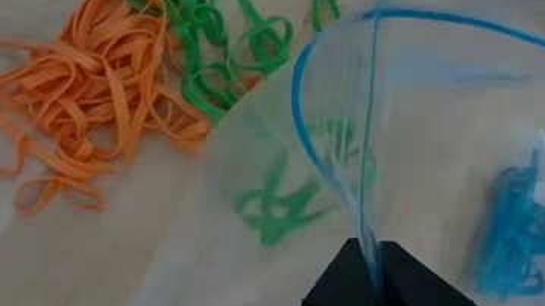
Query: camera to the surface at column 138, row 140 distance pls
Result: 295mm.
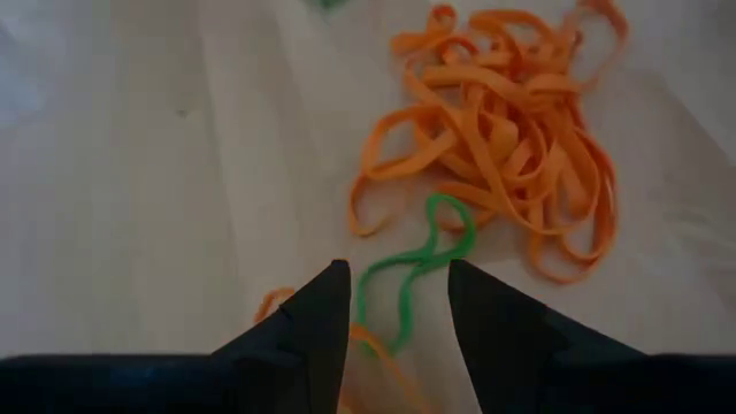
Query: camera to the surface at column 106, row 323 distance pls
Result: 145mm.
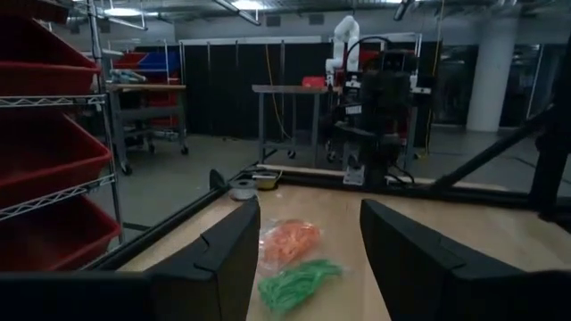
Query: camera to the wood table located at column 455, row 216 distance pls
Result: 617mm.
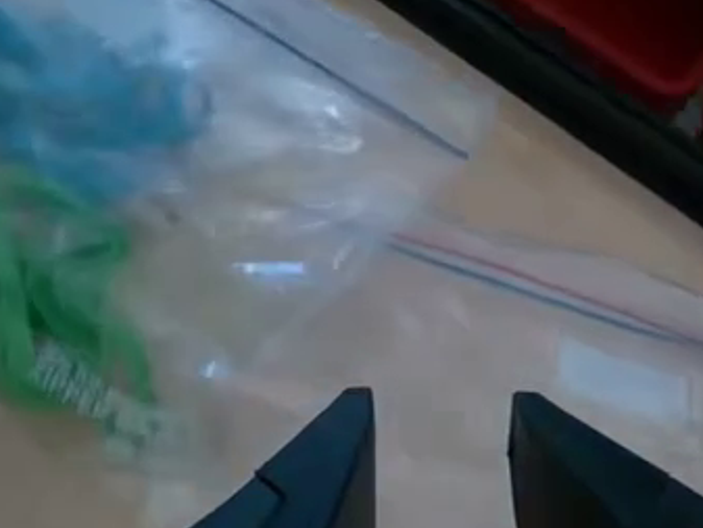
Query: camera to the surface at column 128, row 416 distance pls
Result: 194mm.
